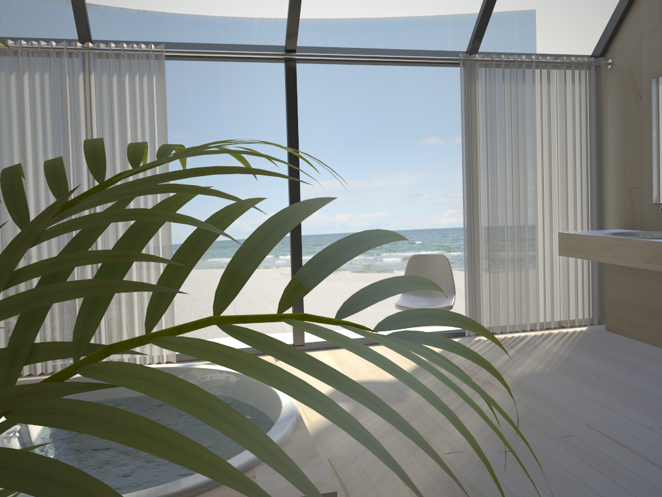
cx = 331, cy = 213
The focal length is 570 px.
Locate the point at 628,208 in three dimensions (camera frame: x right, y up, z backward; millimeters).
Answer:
(2242, 41, -4310)

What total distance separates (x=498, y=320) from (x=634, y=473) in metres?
2.09

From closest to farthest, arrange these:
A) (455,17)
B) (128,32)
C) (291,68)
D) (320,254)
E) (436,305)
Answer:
(320,254)
(436,305)
(291,68)
(128,32)
(455,17)

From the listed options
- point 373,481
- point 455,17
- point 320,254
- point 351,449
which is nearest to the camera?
point 320,254

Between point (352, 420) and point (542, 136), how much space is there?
174 inches

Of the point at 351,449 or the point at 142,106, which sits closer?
the point at 351,449

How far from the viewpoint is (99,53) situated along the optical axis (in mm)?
3609

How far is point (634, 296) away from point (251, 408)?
2.86 m

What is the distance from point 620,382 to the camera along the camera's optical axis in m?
3.22

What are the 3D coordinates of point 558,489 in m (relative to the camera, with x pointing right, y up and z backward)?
(0.83, -1.01, -2.09)

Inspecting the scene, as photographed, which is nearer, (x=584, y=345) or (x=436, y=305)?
(x=436, y=305)

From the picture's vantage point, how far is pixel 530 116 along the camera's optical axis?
432 cm

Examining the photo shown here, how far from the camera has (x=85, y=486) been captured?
0.21 meters

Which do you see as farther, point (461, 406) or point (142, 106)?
point (142, 106)

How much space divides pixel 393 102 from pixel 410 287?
14.4m

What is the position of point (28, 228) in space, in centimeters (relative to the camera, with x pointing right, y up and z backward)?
(-20, -1, -38)

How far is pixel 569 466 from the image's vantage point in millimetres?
2261

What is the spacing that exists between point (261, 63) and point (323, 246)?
4.81 metres

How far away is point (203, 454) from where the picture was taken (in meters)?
0.23

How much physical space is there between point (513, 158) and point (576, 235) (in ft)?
2.36

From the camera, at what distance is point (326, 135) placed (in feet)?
47.3

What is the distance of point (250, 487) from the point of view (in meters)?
0.21

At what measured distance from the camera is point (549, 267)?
4380mm
